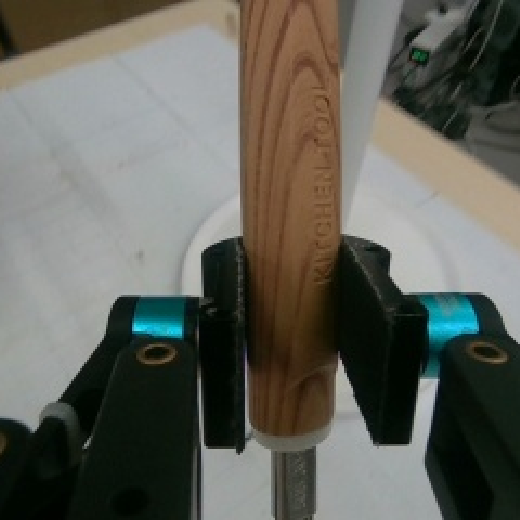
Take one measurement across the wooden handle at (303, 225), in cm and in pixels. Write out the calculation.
True size ≈ 2.0 cm
Endpoints: (243, 225), (339, 225)
Size in pixels = 339 - 243 = 96 px
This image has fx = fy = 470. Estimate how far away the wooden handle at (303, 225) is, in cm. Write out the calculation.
Distance from the camera = focal length * true size / size in pixels = 470 * 2.0 / 96 = 9.8 cm
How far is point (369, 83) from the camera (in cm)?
22.0
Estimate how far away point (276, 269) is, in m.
0.098
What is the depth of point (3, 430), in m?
0.055
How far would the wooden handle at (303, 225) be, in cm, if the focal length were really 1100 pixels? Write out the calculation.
Distance from the camera = focal length * true size / size in pixels = 1100 * 2.0 / 96 = 22.9 cm
